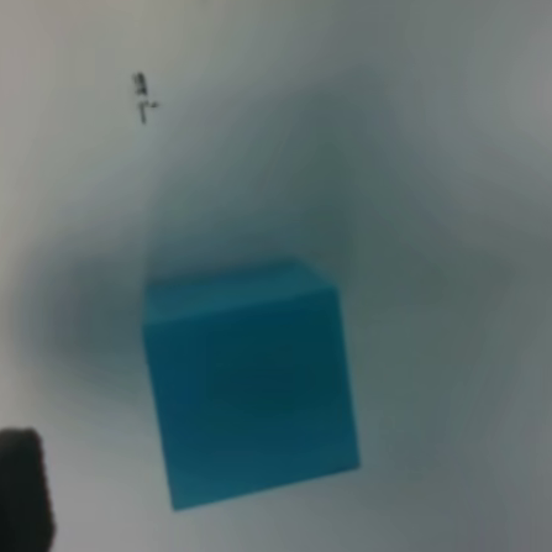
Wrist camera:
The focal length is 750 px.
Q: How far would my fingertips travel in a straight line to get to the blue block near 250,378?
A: Approximately 3.6 cm.
